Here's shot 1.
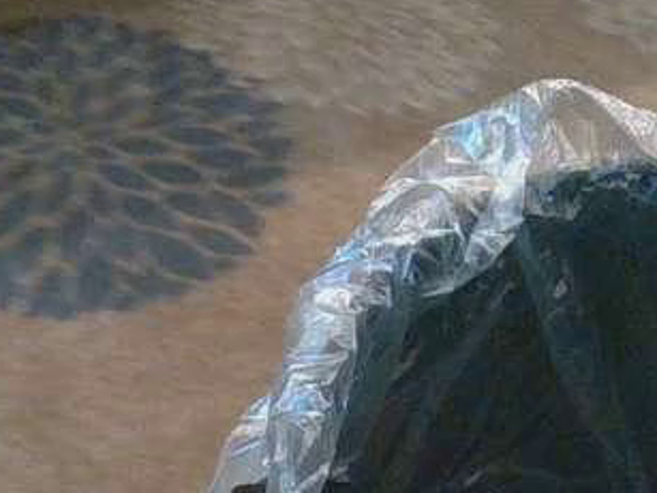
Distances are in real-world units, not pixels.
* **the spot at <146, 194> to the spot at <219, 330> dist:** 149 mm
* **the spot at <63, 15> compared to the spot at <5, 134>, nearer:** the spot at <5, 134>
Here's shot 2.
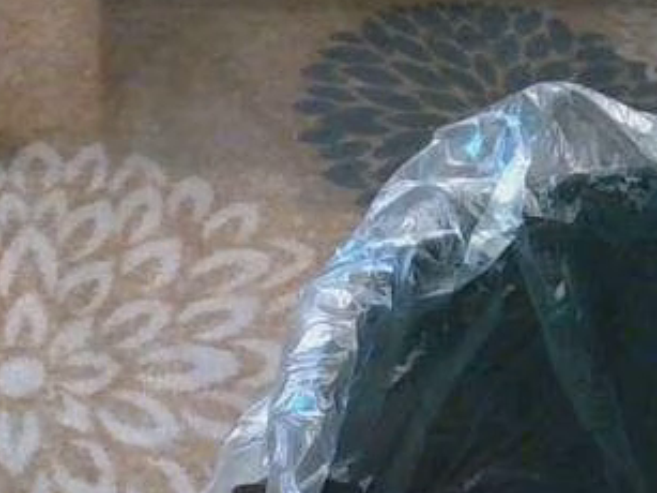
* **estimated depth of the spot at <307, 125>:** 747 mm
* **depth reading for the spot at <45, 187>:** 653 mm
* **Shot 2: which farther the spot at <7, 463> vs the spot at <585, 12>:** the spot at <585, 12>
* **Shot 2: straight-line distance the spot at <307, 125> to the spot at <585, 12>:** 370 mm
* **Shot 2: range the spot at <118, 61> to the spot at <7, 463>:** 412 mm
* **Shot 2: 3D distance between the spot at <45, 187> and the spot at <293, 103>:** 235 mm
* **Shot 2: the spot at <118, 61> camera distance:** 773 mm
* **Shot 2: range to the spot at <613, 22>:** 926 mm
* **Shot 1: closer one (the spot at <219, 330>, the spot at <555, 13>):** the spot at <219, 330>
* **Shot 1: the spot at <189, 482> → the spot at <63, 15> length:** 522 mm
